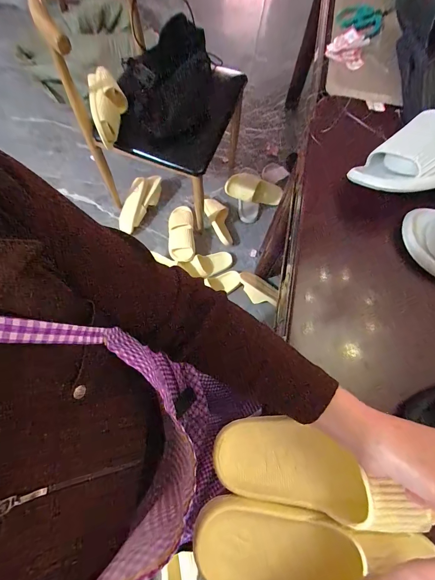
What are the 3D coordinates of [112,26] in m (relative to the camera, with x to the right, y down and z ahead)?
(-0.516, -1.290, 1.394)

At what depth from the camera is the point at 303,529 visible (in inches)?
11.84

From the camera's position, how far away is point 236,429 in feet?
1.10

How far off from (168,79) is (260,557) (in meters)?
1.05

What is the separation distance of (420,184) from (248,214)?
95.3 cm

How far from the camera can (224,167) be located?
1.37m

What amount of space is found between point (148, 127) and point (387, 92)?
718 mm

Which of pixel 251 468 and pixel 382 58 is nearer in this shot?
pixel 251 468

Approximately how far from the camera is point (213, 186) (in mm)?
1424

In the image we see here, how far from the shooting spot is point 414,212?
422 mm

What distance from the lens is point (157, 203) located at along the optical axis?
1287mm

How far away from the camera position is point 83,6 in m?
1.35

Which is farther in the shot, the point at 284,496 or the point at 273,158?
the point at 273,158

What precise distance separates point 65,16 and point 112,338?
188.7 centimetres

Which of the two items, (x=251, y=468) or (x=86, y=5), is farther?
(x=86, y=5)

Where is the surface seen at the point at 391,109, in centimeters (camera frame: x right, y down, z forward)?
(31.7, -32.9, 51.9)

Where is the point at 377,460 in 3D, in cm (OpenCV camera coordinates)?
(13.2, 14.0, 23.7)

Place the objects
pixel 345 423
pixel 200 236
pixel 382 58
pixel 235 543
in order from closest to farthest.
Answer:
pixel 345 423 < pixel 235 543 < pixel 382 58 < pixel 200 236

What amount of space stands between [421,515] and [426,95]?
0.66 meters

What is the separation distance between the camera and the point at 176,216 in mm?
1276

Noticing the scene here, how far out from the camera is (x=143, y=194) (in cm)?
125.4

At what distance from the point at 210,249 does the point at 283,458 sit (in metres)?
1.04

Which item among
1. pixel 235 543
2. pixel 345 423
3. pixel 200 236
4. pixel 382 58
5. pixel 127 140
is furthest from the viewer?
pixel 200 236
